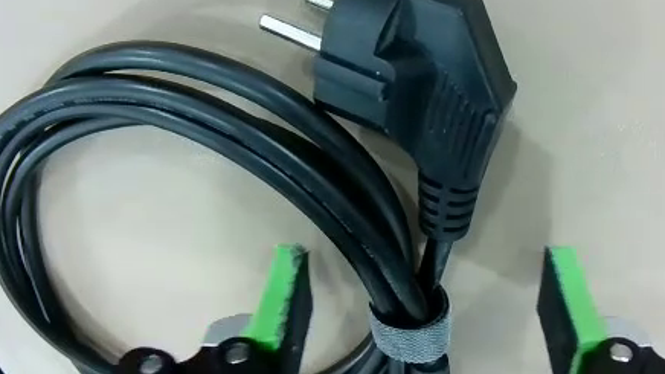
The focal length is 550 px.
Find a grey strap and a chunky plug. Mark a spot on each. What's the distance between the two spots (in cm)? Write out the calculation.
Grey strap: pixel (417, 345), depth ≈ 13.4 cm
Chunky plug: pixel (411, 66), depth ≈ 10.4 cm
Difference in the image plane ≈ 6.7 cm
Depth difference = 13.4 - 10.4 = 3.0 cm
Total distance = √(difference in the image plane² + depth difference²) = √(6.7² + 3.0²) = 7.3 cm
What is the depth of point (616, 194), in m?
0.146
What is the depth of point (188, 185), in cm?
14.6
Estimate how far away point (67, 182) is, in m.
0.146
